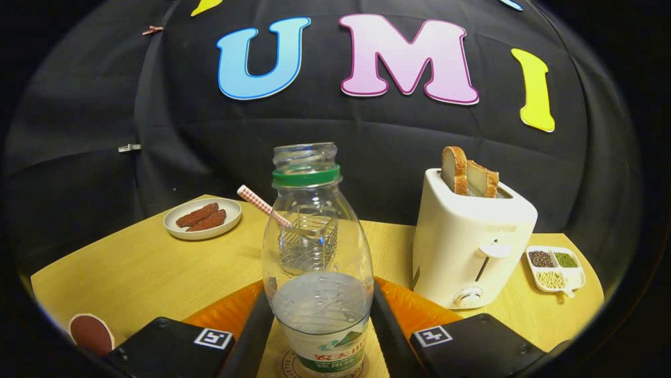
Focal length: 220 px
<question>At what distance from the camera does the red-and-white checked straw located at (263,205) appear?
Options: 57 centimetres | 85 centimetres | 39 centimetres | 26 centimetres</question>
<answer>26 centimetres</answer>
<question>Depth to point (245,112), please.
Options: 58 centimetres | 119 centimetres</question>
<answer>58 centimetres</answer>
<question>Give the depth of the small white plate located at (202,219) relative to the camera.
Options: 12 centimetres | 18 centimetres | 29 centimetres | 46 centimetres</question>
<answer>46 centimetres</answer>
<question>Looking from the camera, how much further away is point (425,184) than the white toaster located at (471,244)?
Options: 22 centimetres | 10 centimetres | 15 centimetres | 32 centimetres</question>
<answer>15 centimetres</answer>
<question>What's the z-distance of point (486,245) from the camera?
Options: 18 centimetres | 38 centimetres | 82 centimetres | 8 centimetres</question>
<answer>18 centimetres</answer>
